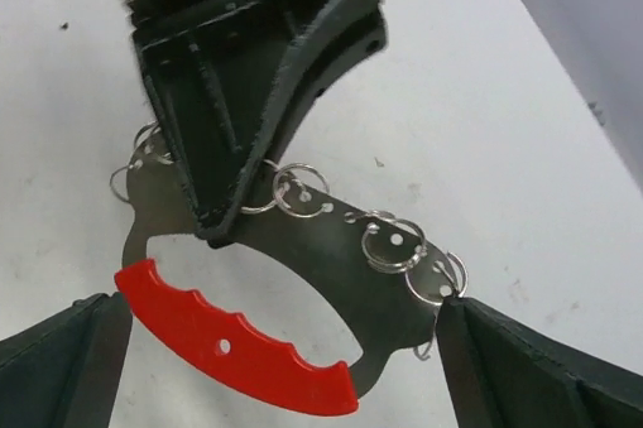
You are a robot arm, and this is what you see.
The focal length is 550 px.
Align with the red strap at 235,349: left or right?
Left, as far as I can tell.
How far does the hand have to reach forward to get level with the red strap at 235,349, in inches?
About 1.1 inches along the axis.
